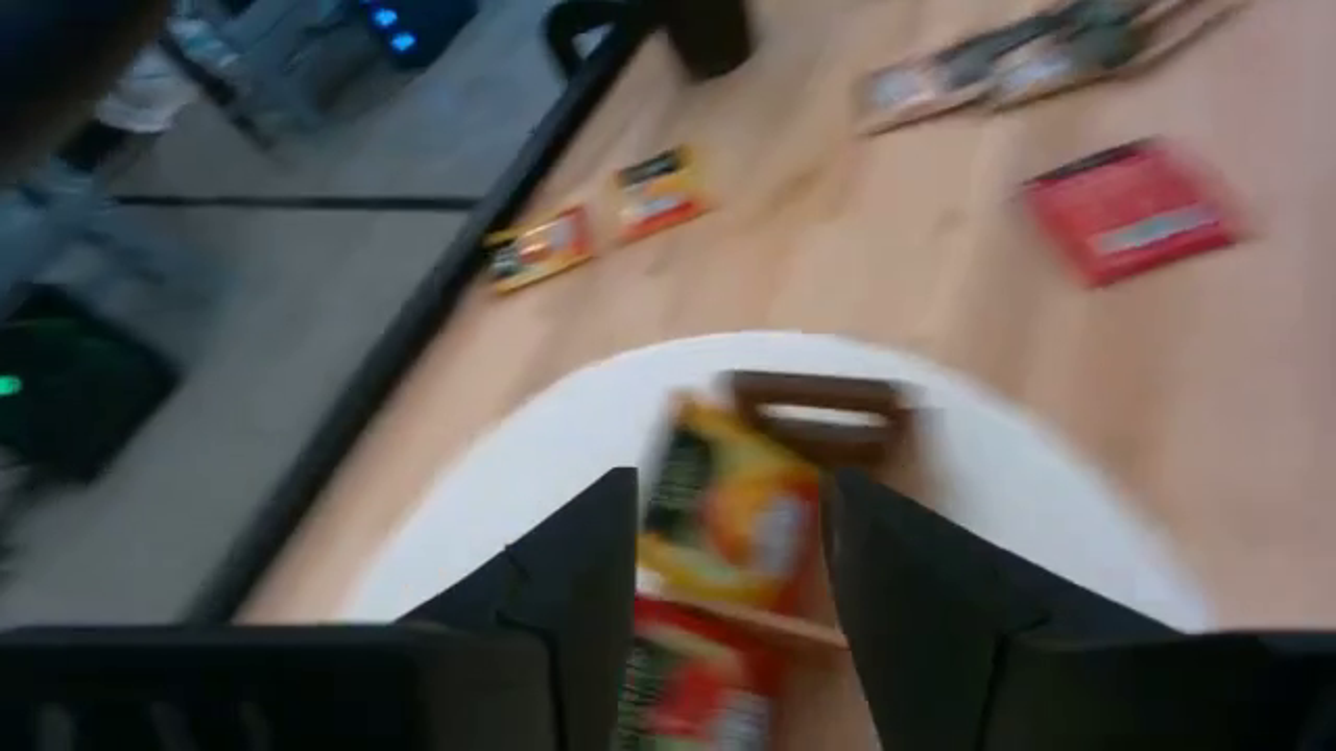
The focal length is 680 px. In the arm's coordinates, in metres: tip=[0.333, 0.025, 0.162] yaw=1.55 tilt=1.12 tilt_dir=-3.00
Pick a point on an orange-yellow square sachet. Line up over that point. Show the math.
Orange-yellow square sachet: pixel (719, 507)
Spot straight below the gripper: below the image
Gap right in the image ~ -0.031 m
Gap up in the image ~ 0.069 m
Image right, in the arm's axes = (cos(yaw), sin(yaw)) = (cos(1.55), sin(1.55)) = (0.021, 1.000)
Image up, in the arm's axes = (-sin(yaw), cos(yaw)) = (-1.000, 0.021)
Move = gap right * image right + gap up * image up = -0.031 * (0.021, 1.000) + 0.069 * (-1.000, 0.021) = (-0.070, -0.030) m
Goal = tip + move = (0.333, 0.025) + (-0.070, -0.030) = (0.263, -0.005) m
Length of the move = sqrt((-0.070)**2 + (-0.030)**2) = 0.076 m
Lined up already (within 0.02 m)? 0.076 >= 0.02, so no
